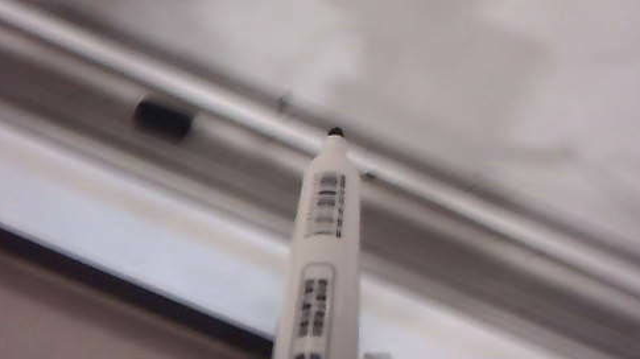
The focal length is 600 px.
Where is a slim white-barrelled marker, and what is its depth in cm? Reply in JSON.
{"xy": [318, 281], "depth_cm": 11.1}
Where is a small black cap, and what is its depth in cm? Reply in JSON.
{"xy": [161, 116], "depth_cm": 37.9}
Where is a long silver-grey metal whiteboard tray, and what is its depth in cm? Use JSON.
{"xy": [488, 254], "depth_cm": 39.9}
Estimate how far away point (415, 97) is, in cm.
35.1
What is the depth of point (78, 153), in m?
0.36
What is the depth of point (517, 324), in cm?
36.9
